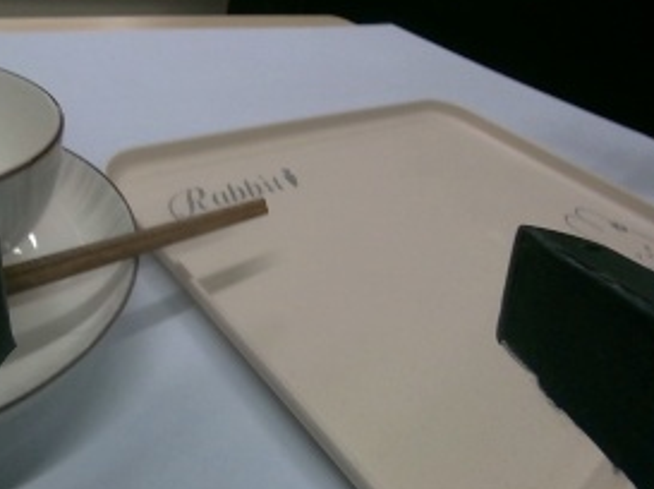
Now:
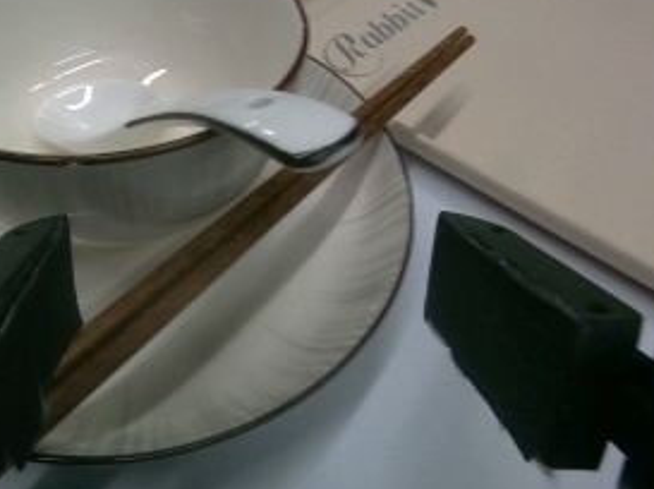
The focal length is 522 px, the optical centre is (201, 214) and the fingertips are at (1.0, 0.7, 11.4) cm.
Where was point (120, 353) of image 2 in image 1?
out of view
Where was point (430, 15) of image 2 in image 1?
[285, 191]
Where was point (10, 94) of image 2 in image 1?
out of view
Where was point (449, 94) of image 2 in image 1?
[255, 258]
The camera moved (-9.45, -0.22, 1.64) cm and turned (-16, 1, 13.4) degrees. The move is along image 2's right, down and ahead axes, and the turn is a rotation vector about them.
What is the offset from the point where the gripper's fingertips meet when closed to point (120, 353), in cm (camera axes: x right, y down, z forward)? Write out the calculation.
In image 1: out of view, so can't triangulate
Depth ≈ 10.7 cm
Right of the camera = (x − centre x) × depth / focal length = (120 − 201) × 10.7 / 522 = -1.7 cm
Down from the camera = (y − centre y) × depth / focal length = (353 − 214) × 10.7 / 522 = 2.8 cm
Offset = (right, down, depth) − fingertips = (-1.7, 2.8, 10.7) − (1.0, 0.7, 11.4) = (-2.7, 2.1, -0.7) cm
Between the fingers? no
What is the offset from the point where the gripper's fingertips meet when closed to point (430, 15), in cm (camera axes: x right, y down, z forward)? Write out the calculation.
In image 1: (285, 191)
Lens distortion: small
Corrected for the turn = (285, 191) rotated by (16, -1, -13.4) degrees = (255, 21)
Disparity in x = 255 − 430 = -175 px
Pixels from centre = 255 − 201 = 54 px
Depth = (focal length × move right − pixels from centre × move ahead) / disparity = (522 × (-9.45) − 54 × 1.64) / (-175) = (-4932.9 − 88.56) / (-175) = -5021.46 / (-175) = 28.7 cm
Right of the camera = (x − centre x) × depth / focal length = (430 − 201) × 28.7 / 522 = 12.6 cm
Down from the camera = (y − centre y) × depth / focal length = (15 − 214) × 28.7 / 522 = -10.9 cm
Offset = (right, down, depth) − fingertips = (12.6, -10.9, 28.7) − (1.0, 0.7, 11.4) = (11.6, -11.6, 17.3) cm
Between the fingers? no
